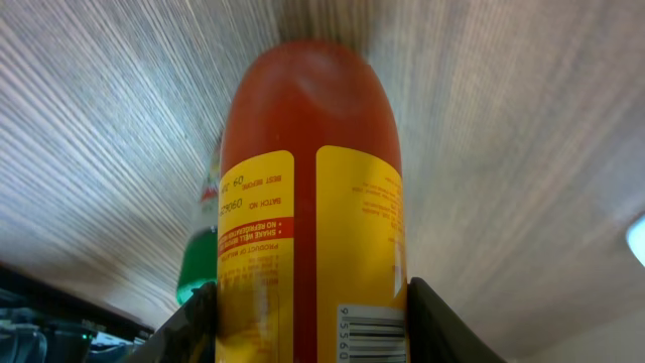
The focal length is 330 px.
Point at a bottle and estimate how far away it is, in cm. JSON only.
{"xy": [312, 287], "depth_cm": 7.5}
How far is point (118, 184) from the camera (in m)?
0.214
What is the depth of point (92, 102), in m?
0.160
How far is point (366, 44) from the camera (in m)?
0.139
